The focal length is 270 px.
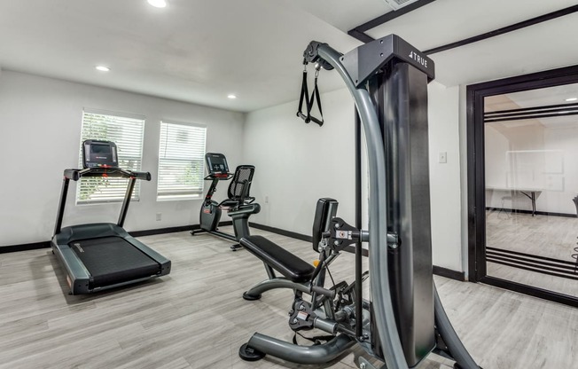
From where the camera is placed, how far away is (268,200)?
520cm

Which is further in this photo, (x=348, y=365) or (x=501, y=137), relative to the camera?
(x=501, y=137)

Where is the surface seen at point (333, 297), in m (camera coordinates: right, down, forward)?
(0.26, 0.66, 1.58)

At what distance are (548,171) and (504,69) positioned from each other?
103cm

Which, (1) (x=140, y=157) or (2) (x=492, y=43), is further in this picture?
(1) (x=140, y=157)

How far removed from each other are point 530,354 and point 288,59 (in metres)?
3.09

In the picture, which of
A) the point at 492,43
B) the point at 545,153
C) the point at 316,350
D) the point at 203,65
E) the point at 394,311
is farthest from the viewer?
the point at 203,65

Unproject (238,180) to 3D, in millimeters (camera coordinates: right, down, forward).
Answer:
(-790, -62, 4188)

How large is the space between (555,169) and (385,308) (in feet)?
8.47

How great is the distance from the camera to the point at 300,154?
180 inches

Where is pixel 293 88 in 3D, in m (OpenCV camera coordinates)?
(0.07, -1.40, 3.94)

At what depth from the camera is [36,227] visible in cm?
363

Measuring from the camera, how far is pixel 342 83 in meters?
3.76

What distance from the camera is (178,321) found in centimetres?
197

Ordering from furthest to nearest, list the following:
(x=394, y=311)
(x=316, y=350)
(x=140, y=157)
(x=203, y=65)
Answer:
1. (x=140, y=157)
2. (x=203, y=65)
3. (x=316, y=350)
4. (x=394, y=311)

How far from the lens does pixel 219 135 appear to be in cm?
539

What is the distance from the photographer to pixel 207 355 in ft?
5.29

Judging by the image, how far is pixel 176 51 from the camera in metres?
2.78

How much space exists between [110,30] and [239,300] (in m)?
2.64

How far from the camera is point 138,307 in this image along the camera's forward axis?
2162 millimetres

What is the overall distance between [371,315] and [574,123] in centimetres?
265

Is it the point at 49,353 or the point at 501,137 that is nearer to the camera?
the point at 49,353

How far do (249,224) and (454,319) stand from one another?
3.99 metres
